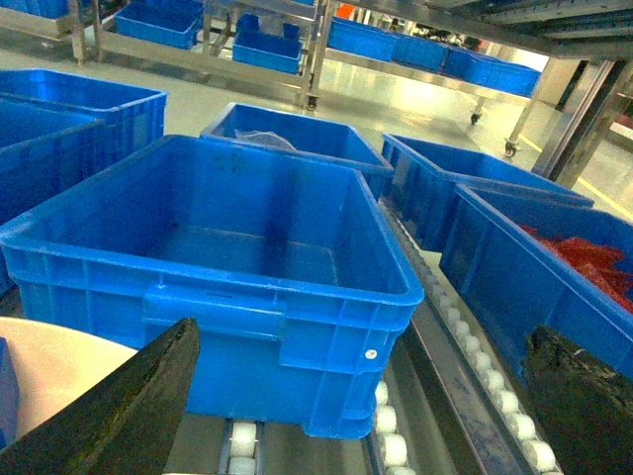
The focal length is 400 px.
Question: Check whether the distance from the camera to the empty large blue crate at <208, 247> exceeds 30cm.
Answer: yes

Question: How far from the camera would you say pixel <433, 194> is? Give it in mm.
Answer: 808mm or so.

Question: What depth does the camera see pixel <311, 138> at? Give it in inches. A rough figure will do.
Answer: Estimated at 42in.

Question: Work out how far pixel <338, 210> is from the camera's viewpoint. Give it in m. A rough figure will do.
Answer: About 0.71m.

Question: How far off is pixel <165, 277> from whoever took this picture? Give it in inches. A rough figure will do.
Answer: About 11in from the camera.

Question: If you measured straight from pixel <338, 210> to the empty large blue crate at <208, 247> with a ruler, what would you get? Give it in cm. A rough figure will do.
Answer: roughly 23cm

